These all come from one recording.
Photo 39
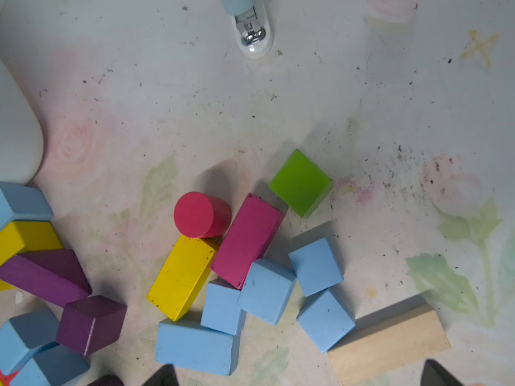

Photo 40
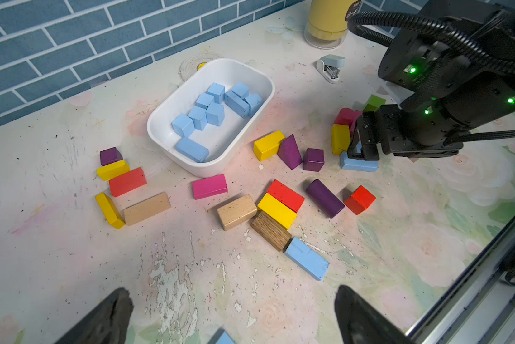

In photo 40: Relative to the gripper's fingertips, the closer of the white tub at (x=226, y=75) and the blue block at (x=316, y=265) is the blue block.
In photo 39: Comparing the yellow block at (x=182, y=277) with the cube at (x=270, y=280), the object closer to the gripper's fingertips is the cube.
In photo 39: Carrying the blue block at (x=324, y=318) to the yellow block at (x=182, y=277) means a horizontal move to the left in the frame.
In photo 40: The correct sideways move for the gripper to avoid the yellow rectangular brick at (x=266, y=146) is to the left.
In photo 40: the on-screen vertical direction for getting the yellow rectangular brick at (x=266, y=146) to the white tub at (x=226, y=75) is up
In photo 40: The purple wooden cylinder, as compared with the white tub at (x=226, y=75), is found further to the right in the image.
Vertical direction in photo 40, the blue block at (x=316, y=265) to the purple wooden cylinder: up.
